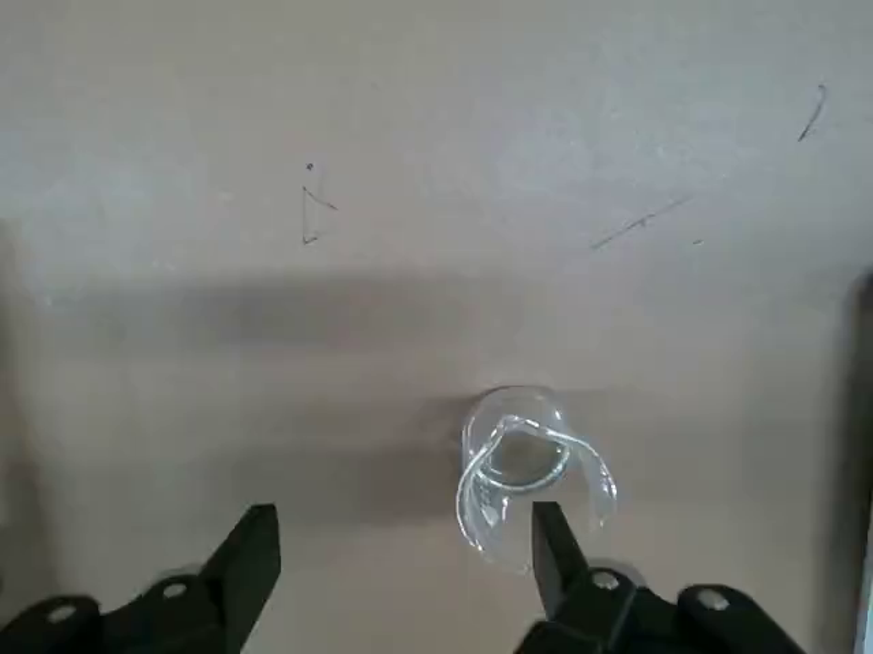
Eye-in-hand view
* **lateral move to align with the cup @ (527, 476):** right 1.8 inches
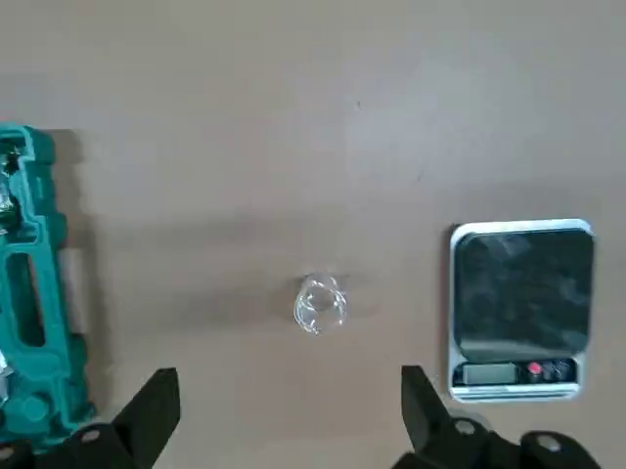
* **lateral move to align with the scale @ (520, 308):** right 8.8 inches
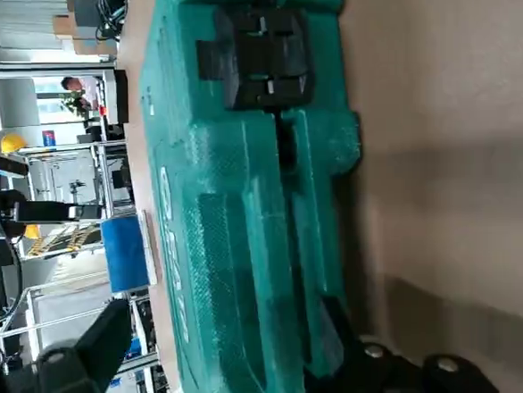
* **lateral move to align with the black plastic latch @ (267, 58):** right 0.7 inches
